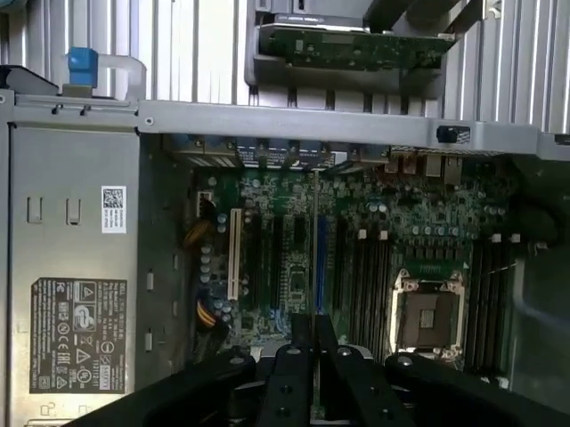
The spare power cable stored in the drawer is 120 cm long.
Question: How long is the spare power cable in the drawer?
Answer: The spare power cable is 120 cm long.

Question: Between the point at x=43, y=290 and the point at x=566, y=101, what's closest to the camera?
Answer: Closer: the point at x=43, y=290

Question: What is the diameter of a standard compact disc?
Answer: 12 centimetres

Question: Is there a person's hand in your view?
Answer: No, there is no person's hand in view.

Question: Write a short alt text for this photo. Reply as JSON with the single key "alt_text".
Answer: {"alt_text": "A black robot gripper over the exposed circuit board of an open computer case"}

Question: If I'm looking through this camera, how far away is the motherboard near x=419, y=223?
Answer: 0.354 meters or so.

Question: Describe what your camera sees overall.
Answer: You are looking down into an open metal computer case with a green circuit board inside. A grey metal box with a dark printed label is on the left, and a separate card sits in a holder at the top, on a ridged metallic surface. Your black gripper reaches in from the bottom of the view.

